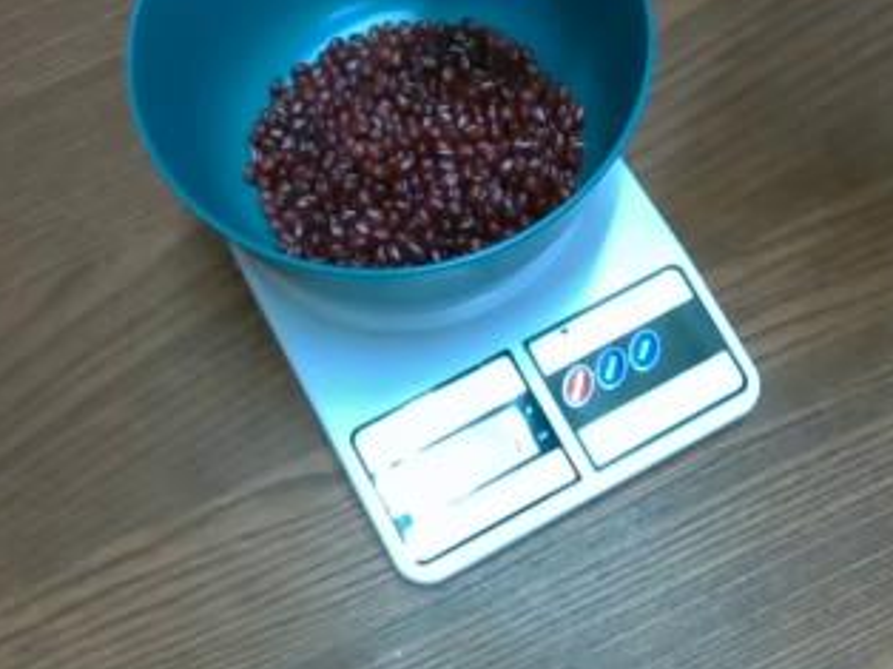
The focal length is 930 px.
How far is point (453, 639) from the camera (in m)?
0.340
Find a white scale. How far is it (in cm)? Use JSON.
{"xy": [504, 394], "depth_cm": 34.4}
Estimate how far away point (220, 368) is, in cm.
37.4
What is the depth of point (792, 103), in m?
0.399
